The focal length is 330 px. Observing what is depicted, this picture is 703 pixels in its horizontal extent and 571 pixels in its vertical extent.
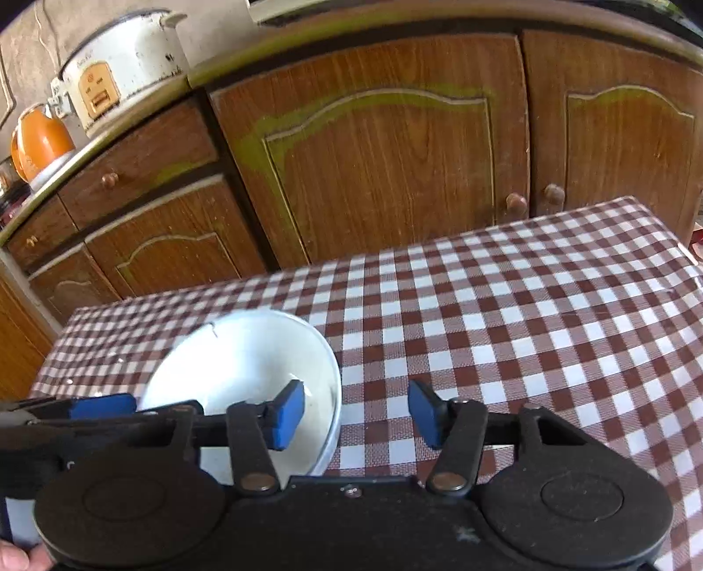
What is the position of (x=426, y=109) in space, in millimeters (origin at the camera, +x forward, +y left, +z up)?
(308, -82, 219)

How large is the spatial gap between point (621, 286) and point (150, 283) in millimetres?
694

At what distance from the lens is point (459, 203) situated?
383 mm

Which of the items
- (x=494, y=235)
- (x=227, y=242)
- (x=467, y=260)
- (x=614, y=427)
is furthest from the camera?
(x=227, y=242)

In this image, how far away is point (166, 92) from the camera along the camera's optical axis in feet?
0.98

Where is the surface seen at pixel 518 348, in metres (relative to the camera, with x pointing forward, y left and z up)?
(0.205, -0.115, -0.029)

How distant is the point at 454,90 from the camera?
0.944 ft

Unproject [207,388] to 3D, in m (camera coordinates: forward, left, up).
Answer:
(0.195, 0.095, -0.053)

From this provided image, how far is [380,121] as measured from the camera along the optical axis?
0.32m

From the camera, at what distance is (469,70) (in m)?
0.27

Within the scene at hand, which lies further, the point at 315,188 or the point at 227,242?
the point at 227,242

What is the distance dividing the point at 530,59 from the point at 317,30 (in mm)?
233

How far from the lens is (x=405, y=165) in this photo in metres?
0.36

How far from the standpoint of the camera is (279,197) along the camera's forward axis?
1.316 feet

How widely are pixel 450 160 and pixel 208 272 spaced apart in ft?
1.34

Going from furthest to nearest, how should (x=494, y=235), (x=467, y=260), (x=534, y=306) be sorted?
1. (x=494, y=235)
2. (x=467, y=260)
3. (x=534, y=306)

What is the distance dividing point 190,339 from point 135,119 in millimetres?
365

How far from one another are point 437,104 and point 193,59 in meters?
0.29

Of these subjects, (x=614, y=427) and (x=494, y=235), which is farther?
(x=494, y=235)

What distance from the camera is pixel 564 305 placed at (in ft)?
0.71

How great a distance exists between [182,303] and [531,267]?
0.38 meters

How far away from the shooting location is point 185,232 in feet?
1.50

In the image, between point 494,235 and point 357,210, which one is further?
point 357,210
